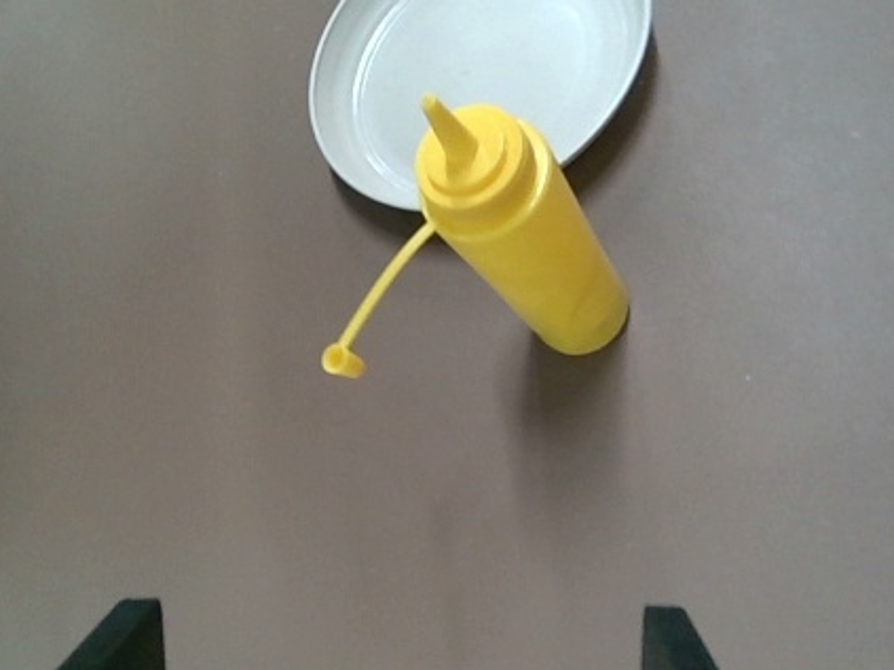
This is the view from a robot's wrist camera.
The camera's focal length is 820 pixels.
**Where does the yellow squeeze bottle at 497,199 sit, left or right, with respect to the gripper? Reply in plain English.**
Should be right.

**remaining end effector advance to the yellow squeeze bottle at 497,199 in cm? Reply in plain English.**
Looks like 11.1 cm.

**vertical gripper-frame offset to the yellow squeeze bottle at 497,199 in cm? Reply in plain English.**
Just 8.8 cm up.

